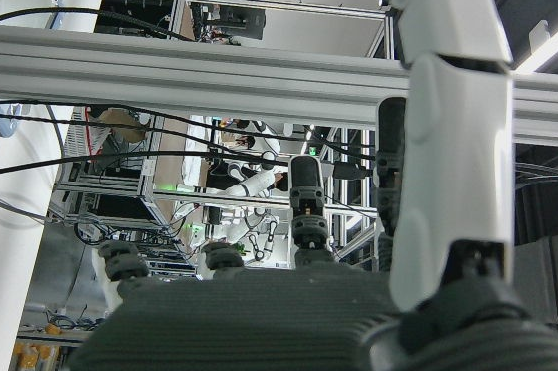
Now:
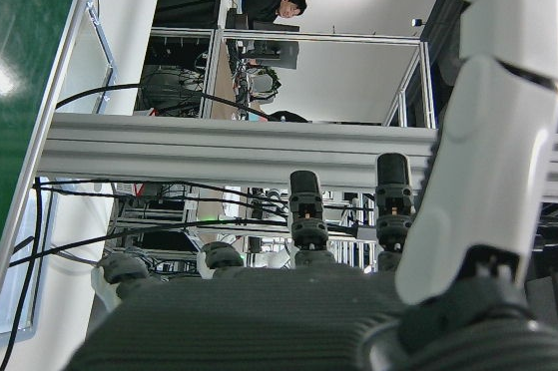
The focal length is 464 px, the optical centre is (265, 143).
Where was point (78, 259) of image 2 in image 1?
[18, 211]
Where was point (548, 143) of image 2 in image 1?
moved
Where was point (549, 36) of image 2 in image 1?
moved
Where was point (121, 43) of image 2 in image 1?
out of view
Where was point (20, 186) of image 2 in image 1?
out of view
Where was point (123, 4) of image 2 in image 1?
out of view
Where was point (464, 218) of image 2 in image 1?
on the gripper
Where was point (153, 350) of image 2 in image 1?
on the gripper
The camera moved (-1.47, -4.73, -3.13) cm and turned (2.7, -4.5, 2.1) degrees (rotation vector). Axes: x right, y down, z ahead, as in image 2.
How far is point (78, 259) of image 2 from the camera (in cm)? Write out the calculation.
Same point in image 1: (18, 211)
Lens distortion: small
With the camera's turn undone = (18, 211) rotated by (-2.7, 4.5, -2.1) degrees = (64, 239)
Parallax in y = 239 - 259 = -20 px
Pixels from centre = 239 - 143 = 96 px
Depth = (focal length × move down - pixels from centre × move ahead) / parallax = (464 × (-4.73) - 96 × (-3.13)) / (-20) = (-2194.72 - (-300.48)) / (-20) = -1894.24 / (-20) = 94.7 cm
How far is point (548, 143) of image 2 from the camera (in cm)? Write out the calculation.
Same point in image 1: it moved, so can't triangulate
Depth by eye ≈ 8.3 cm
